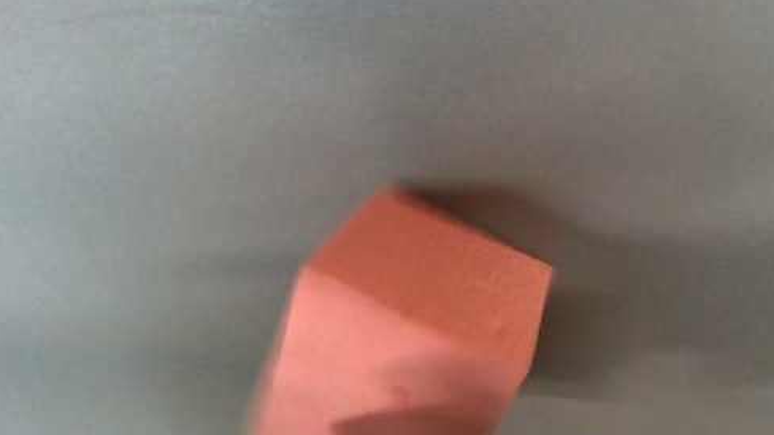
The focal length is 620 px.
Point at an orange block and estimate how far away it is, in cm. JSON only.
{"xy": [397, 369], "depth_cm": 14.8}
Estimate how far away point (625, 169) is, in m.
0.173
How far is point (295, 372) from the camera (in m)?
0.159
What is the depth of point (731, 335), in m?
0.189
